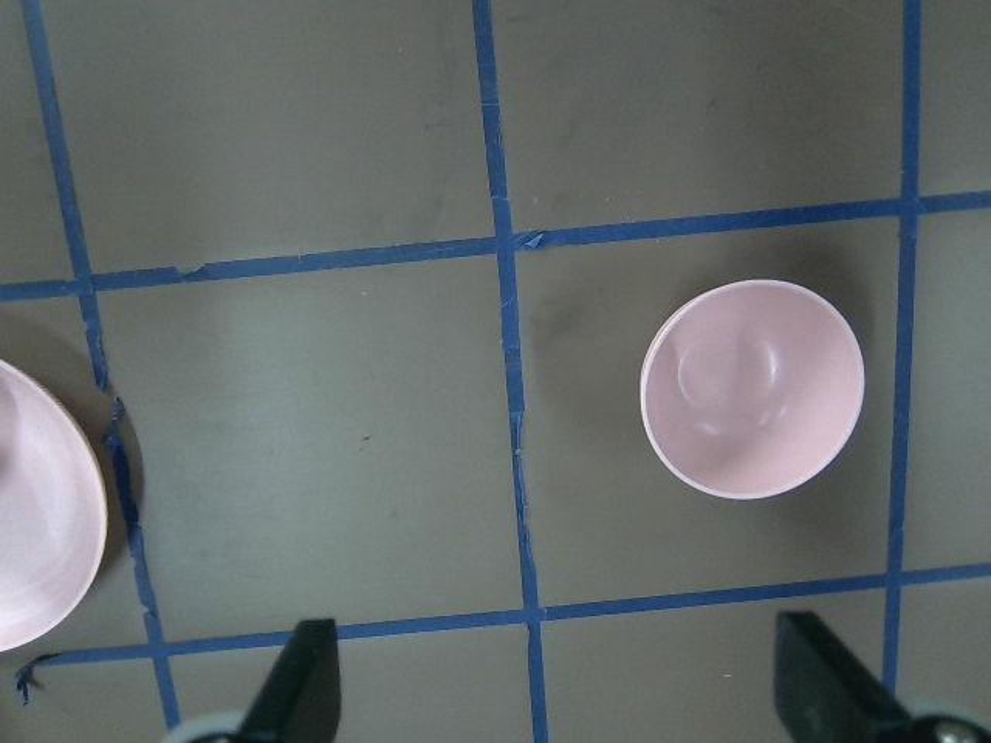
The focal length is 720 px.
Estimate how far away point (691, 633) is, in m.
0.465
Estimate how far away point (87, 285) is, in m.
0.408
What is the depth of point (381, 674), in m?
0.466
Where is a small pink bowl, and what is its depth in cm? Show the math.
Position in the image: (751, 378)
Endpoints: (751, 280), (751, 497)
Apparent size = 497 - 280 = 217 px
Actual size ≈ 11.8 cm
Depth = focal length × actual size / apparent size = 720 × 11.8 / 217 = 39.2 cm
